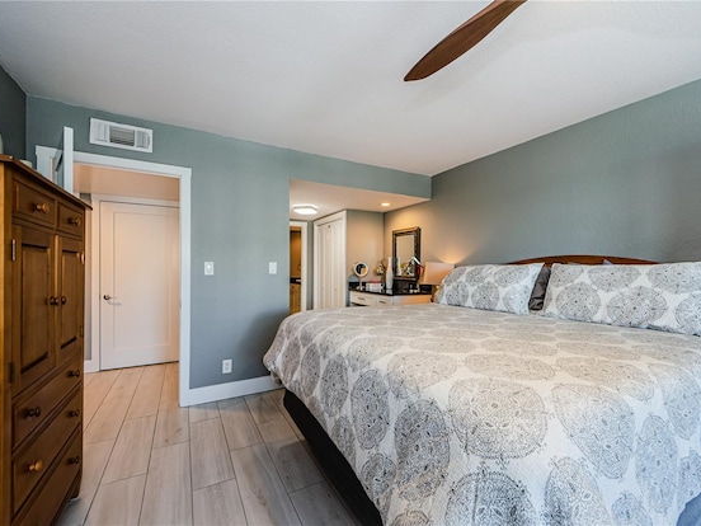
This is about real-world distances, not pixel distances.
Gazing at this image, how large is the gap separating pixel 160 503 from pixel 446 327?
5.59ft

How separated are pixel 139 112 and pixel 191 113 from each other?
1.26ft

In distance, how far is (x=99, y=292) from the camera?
12.3 ft

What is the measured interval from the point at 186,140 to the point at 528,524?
3.19m

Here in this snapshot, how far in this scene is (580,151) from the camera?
2.44 metres

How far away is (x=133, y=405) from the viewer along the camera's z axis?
2.78 metres

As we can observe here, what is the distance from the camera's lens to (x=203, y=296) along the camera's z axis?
286 cm

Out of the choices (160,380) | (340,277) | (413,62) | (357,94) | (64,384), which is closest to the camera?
(64,384)

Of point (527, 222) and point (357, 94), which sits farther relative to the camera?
point (527, 222)

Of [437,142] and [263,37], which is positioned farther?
[437,142]

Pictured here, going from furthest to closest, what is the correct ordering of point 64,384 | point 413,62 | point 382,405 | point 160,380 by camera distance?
1. point 160,380
2. point 413,62
3. point 64,384
4. point 382,405

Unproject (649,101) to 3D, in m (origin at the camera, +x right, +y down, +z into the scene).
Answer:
(2.03, -1.10, 2.06)

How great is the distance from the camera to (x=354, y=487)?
1.34m

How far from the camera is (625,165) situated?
2188 mm

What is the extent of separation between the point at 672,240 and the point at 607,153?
767 mm

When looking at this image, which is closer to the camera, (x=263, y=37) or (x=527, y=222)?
(x=263, y=37)

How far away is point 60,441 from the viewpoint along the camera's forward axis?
144cm

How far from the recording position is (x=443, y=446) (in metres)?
0.85

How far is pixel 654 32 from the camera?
4.91ft

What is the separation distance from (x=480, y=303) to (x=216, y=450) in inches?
83.7

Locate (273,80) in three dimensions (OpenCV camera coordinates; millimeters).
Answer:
(-472, -1137, 2027)

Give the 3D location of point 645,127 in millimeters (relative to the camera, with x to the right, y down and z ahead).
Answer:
(2023, -924, 2080)

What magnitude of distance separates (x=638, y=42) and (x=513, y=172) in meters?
1.44
